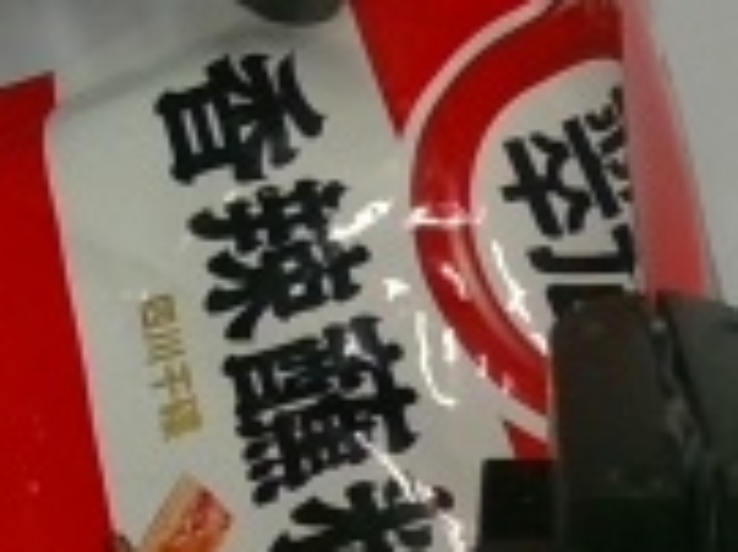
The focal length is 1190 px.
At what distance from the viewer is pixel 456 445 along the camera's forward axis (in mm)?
171

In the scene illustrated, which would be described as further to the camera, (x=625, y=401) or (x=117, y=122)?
(x=117, y=122)

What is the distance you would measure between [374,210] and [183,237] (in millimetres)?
32

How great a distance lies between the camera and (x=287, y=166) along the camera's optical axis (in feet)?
0.67

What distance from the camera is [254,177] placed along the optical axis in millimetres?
204

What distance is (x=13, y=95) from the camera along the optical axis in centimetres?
23.5

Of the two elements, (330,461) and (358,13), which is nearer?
(330,461)

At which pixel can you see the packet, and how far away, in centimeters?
(215, 385), 18.5 centimeters

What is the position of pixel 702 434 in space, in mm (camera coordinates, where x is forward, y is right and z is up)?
(87, 25, -12)

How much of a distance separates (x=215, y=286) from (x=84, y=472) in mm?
35

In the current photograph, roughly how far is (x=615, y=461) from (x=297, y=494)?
0.311ft

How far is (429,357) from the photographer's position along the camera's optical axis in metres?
0.18

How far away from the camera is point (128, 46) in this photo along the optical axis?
237mm

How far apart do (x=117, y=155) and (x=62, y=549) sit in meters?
0.07

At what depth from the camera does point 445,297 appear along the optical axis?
0.599 ft

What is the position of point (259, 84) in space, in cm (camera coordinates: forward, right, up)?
(21.1, -1.8, 3.3)

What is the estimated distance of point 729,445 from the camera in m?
0.08
